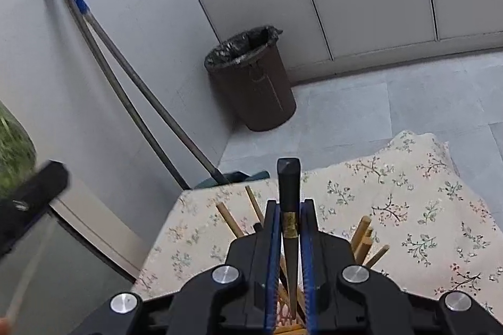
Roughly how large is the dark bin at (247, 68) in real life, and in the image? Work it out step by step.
Real span ≈ 36.1 cm
Edge pixels: (239, 33), (259, 130)
Span in the image = √((259 − 239)² + (130 − 33)²) = 99 px
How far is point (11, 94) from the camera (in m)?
0.446
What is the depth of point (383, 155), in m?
0.526
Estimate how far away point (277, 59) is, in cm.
106.3
